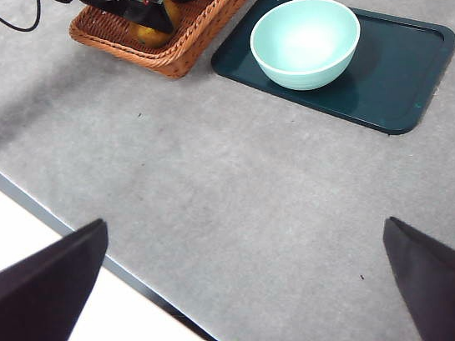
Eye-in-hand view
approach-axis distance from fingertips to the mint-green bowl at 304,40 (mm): 377
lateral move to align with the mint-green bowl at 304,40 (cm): right by 7.3
